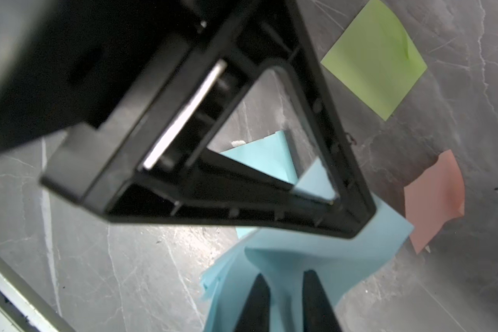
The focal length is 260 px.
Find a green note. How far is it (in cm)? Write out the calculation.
Position in the image: (375, 58)
Endpoints: (346, 29), (412, 87)
Size in pixels = √((412 − 346)² + (87 − 29)²) = 88 px
True size ≈ 7.5 cm
Depth = focal length × true size / size in pixels = 260 × 7.5 / 88 = 22.2 cm
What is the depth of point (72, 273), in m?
0.211
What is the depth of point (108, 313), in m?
0.209
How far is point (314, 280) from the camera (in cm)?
8.6
